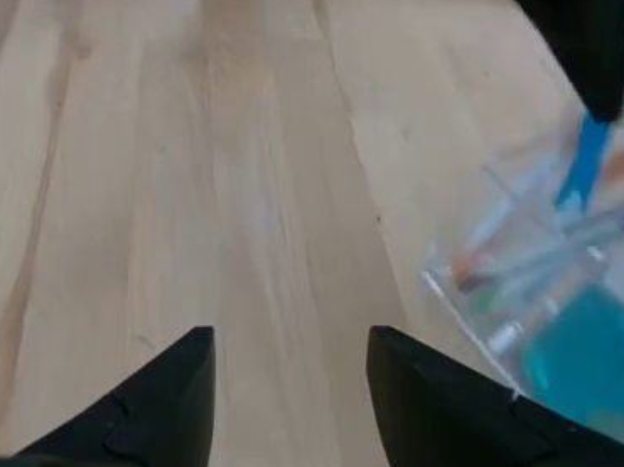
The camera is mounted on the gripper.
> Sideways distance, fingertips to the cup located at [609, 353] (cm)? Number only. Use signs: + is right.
14.2
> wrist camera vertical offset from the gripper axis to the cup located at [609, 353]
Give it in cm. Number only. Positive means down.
6.1
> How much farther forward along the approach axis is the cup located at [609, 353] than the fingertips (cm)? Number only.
9.8
